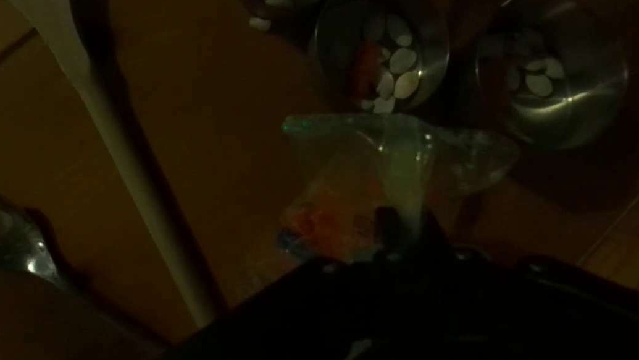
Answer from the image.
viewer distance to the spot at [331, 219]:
17.6 centimetres
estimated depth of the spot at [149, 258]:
23.9 centimetres
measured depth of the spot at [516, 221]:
28.1 centimetres
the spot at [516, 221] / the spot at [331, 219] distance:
15.8 centimetres
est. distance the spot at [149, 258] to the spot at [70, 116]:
8.2 centimetres
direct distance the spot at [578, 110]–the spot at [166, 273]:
24.9 centimetres
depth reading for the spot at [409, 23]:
25.9 centimetres
